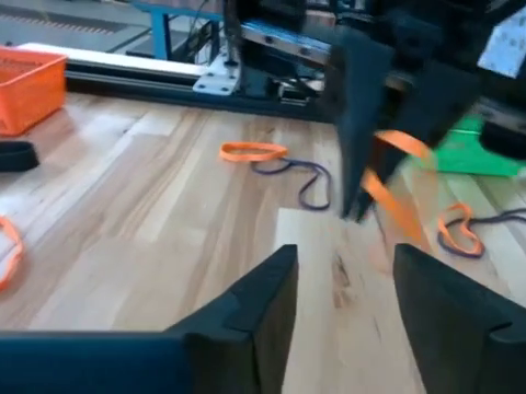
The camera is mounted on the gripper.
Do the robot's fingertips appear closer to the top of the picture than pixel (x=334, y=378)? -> Yes.
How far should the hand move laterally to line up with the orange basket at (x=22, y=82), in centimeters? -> 29.8cm left.
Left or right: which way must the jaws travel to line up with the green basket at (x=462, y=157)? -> Right.
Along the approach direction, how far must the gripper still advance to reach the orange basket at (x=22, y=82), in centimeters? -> ~26.1cm.
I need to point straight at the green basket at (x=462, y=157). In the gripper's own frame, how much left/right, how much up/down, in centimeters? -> 15.3cm right, 3.5cm down.
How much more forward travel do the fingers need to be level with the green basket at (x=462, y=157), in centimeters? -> ~29.7cm.
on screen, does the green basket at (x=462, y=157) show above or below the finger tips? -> Above.
